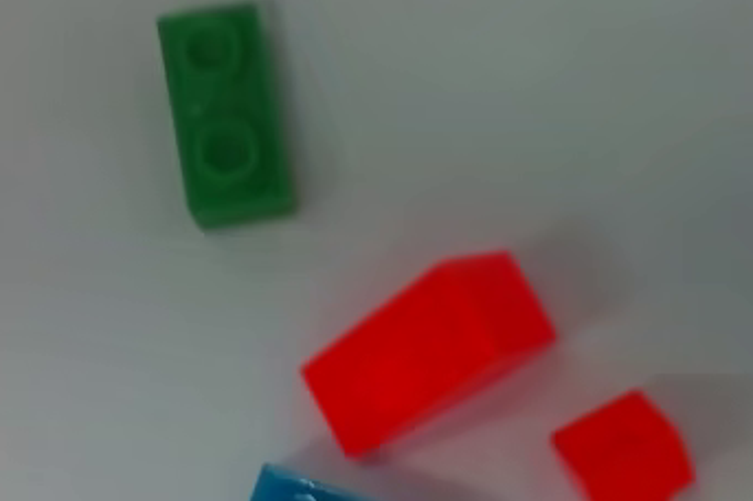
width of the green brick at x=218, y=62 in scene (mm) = 16
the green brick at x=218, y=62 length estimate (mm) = 33
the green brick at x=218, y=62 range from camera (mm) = 205
